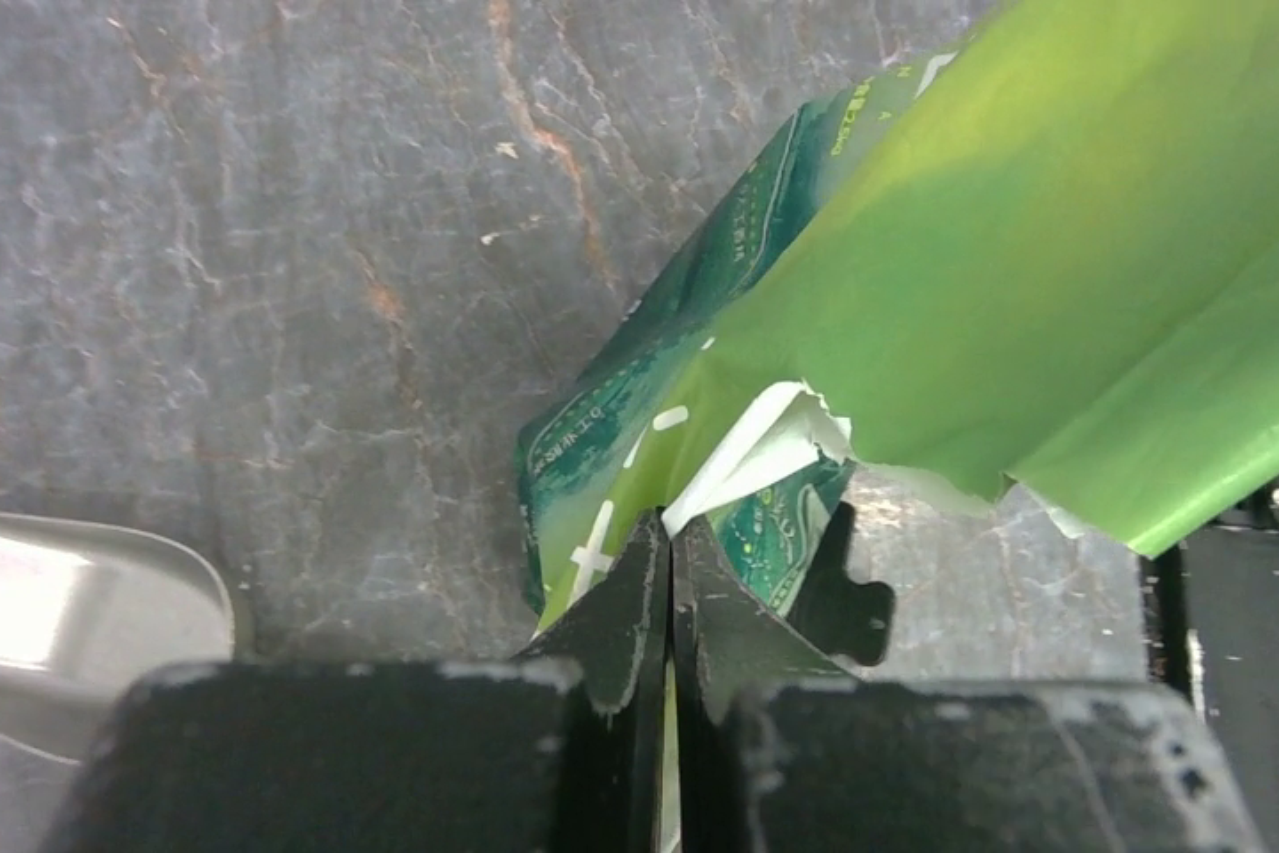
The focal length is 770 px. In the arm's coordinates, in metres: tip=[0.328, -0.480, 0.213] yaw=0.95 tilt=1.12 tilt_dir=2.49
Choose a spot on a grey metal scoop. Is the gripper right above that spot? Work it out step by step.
Grey metal scoop: pixel (64, 605)
Going straight down, the gripper lands at: (640, 575)
Error right in the picture ≈ -0.225 m
Error up in the picture ≈ -0.014 m
Picture right, in the arm's axes = (cos(yaw), sin(yaw)) = (cos(0.95), sin(0.95)) = (0.582, 0.813)
Picture up, in the arm's axes = (-sin(yaw), cos(yaw)) = (-0.813, 0.582)
Move = error right × picture right + error up × picture up = -0.225 × (0.582, 0.813) + (-0.014) × (-0.813, 0.582) = (-0.120, -0.191) m
Goal = tip + move = (0.328, -0.480) + (-0.120, -0.191) = (0.208, -0.671) m
Length of the move = √((-0.120)² + (-0.191)²) = 0.226 m
Lined up (within 0.02 m)? 0.226 ≥ 0.02, so no
